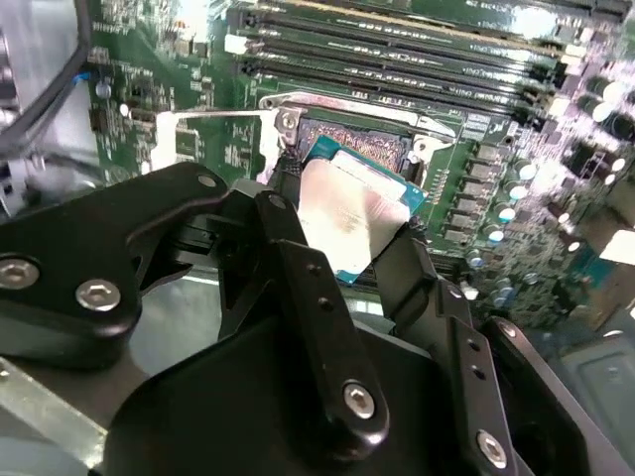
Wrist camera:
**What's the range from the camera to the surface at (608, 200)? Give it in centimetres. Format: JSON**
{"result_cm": 21.2}

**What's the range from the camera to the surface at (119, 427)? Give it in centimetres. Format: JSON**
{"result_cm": 5.3}

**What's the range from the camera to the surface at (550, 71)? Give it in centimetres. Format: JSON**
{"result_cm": 17.8}

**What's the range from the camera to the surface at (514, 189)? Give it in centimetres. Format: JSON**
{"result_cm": 20.8}

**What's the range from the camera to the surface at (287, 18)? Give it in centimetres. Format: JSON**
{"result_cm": 17.7}

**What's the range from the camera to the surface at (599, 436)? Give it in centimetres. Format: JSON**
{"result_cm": 8.4}

